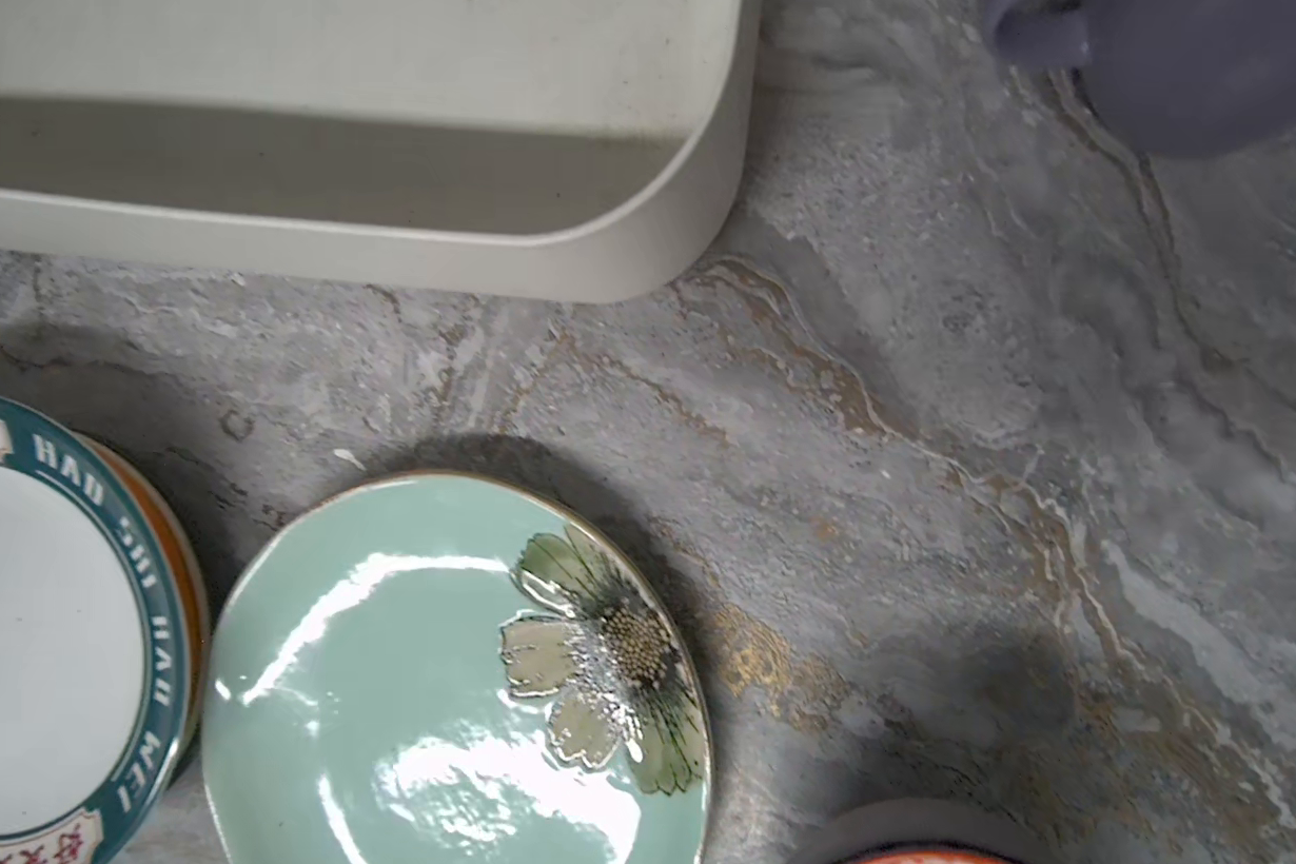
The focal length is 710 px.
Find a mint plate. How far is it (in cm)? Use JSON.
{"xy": [454, 712], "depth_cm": 27.7}
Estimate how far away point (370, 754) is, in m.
0.286
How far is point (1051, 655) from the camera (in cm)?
24.6
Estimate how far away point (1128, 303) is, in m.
0.236
